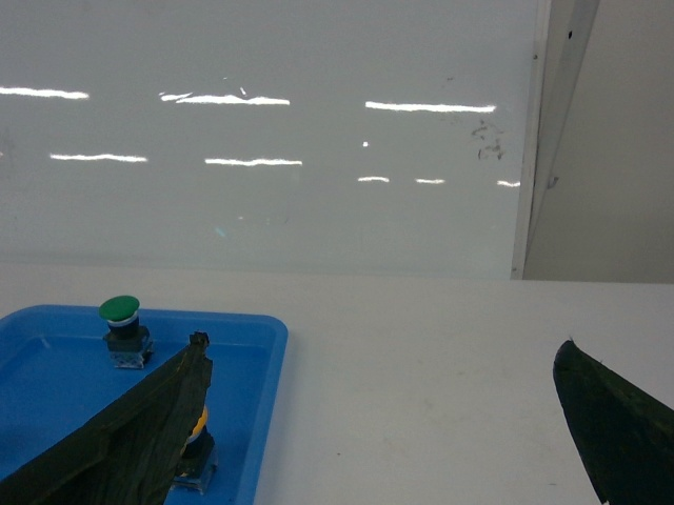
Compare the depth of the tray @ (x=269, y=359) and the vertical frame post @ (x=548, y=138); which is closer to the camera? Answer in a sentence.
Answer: Depth-wise, of the tray @ (x=269, y=359) and the vertical frame post @ (x=548, y=138), the nearer is the tray.
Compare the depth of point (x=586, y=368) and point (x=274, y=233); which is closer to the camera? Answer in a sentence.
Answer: Depth-wise, of point (x=586, y=368) and point (x=274, y=233), the nearer is point (x=586, y=368).
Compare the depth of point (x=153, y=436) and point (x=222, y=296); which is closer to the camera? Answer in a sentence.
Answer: Depth-wise, of point (x=153, y=436) and point (x=222, y=296), the nearer is point (x=153, y=436).
